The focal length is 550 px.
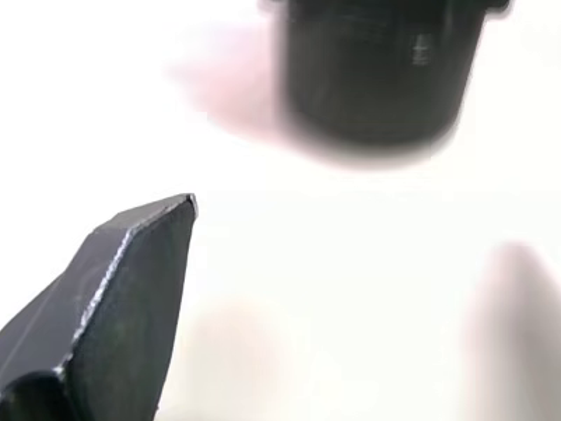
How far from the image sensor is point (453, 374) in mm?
95

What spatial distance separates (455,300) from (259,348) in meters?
0.038

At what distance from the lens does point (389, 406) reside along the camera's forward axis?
92 mm

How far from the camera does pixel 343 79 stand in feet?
0.392

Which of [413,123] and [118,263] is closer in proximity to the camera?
[118,263]

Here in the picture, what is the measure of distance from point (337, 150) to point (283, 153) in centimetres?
1.3

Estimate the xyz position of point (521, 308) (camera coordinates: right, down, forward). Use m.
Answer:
(0.046, 0.019, 0.102)

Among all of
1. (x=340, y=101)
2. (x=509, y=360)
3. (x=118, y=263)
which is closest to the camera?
(x=118, y=263)

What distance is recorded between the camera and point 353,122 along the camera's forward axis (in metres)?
0.128

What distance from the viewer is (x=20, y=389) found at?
0.060 metres

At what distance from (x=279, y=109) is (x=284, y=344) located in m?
0.067

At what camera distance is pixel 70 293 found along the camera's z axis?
0.229 feet

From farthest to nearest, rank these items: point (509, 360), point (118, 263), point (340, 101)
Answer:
point (340, 101) → point (509, 360) → point (118, 263)

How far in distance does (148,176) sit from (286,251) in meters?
0.037

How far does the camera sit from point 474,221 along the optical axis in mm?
117

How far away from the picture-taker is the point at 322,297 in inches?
4.16

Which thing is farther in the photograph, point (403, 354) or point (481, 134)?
point (481, 134)

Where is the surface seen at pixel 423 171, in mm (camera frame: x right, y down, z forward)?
(34, -9, 128)

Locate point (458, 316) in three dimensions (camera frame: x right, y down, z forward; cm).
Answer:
(3.3, 2.0, 10.2)

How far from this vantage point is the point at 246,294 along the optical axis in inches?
4.18

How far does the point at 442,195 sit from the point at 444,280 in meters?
0.024
